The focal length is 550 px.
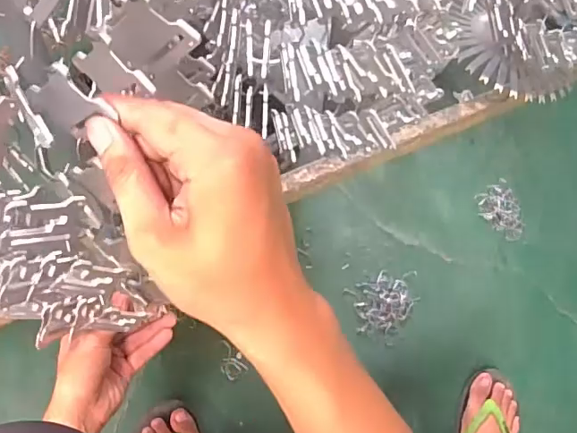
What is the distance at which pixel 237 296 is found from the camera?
249 millimetres

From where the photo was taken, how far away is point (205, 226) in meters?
0.24

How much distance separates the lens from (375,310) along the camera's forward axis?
837 mm

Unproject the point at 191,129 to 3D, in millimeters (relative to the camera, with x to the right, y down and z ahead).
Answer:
(-42, -39, 239)

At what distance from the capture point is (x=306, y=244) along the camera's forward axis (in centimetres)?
89.3

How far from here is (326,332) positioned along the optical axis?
282 millimetres

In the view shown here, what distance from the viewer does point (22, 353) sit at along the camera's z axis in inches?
29.41

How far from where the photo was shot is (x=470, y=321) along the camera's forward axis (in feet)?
2.78

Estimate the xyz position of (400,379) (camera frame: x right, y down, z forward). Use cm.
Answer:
(17.6, 24.1, 79.8)

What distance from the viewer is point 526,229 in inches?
37.19

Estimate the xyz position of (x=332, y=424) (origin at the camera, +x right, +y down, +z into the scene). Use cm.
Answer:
(2.6, 10.8, 27.5)

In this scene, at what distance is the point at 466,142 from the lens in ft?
3.32
